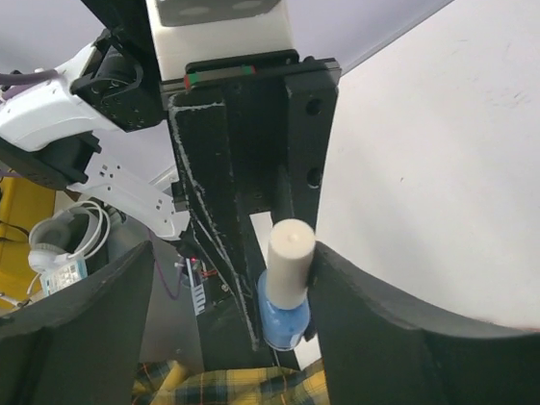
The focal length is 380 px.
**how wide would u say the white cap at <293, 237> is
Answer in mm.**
14 mm

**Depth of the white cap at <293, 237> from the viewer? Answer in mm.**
123 mm

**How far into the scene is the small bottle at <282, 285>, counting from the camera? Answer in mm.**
135 mm

